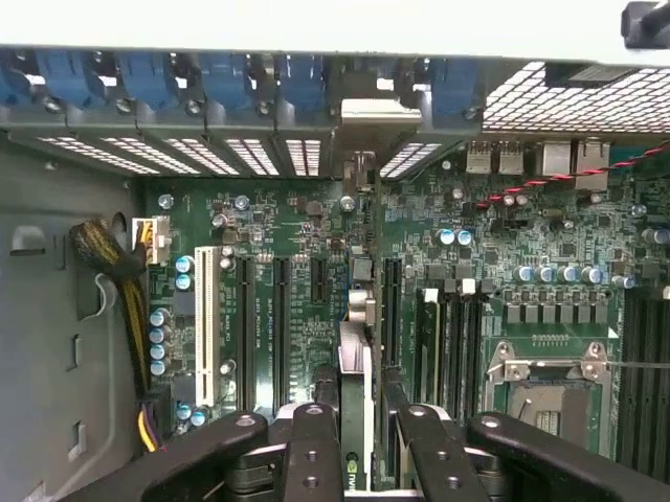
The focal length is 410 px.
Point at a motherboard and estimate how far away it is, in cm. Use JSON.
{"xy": [494, 300], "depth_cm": 23.8}
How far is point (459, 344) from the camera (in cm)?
23.4
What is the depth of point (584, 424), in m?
0.24
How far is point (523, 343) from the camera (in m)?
0.24
